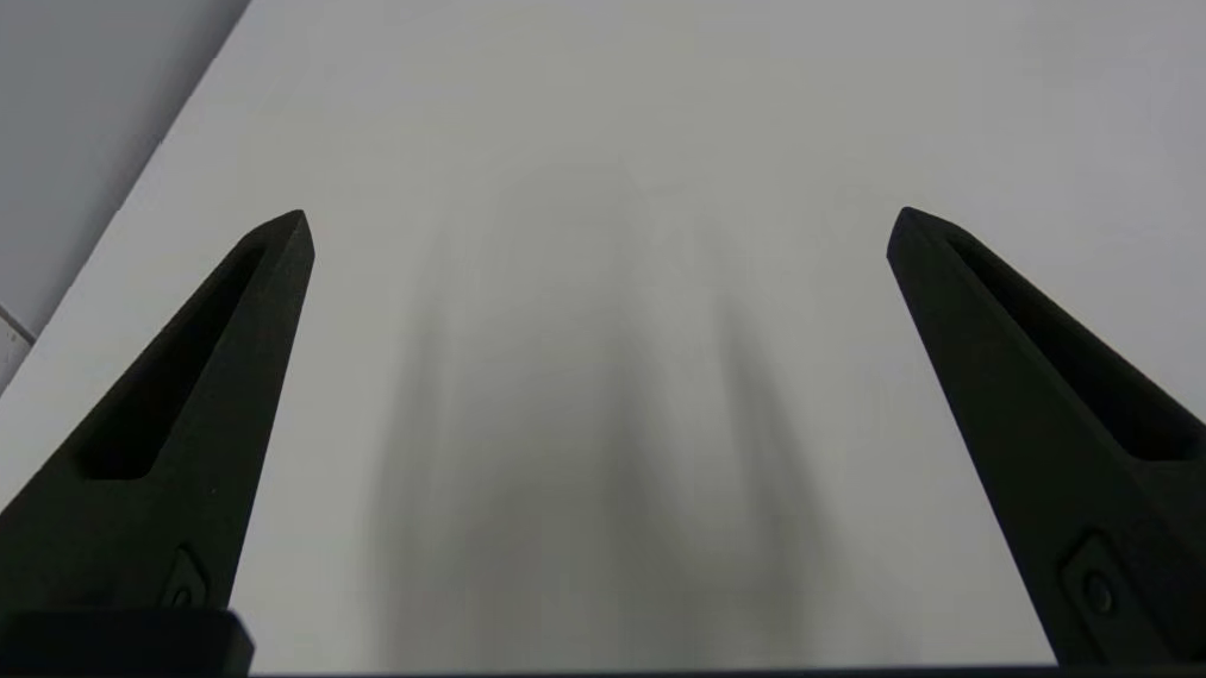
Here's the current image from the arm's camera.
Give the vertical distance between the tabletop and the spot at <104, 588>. 154 millimetres
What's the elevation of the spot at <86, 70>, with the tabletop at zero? 53 millimetres
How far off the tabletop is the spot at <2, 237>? 37 millimetres
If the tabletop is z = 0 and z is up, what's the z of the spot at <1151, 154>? 0 millimetres
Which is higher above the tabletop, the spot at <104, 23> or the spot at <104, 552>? the spot at <104, 552>
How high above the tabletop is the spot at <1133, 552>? 132 millimetres
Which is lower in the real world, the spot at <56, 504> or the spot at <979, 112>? the spot at <979, 112>
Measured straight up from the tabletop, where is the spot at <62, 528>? 155 millimetres
